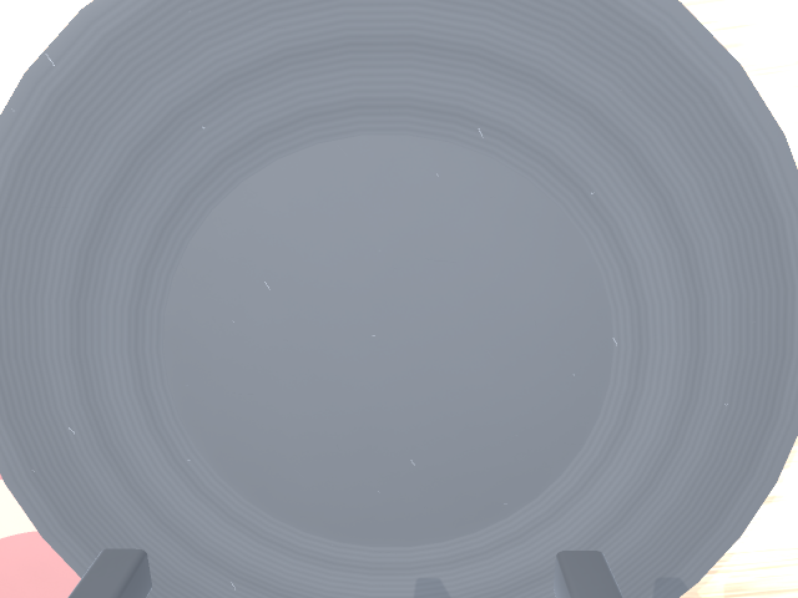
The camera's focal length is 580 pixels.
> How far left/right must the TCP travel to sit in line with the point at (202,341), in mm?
Left by 59 mm
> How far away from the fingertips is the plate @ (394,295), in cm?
Roughly 10.0 cm
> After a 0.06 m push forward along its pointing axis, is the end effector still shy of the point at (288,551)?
Yep
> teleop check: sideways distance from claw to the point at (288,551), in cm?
Left by 3.5 cm
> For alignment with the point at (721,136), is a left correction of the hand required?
Nope
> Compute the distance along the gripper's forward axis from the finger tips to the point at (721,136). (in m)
Roughly 0.082 m
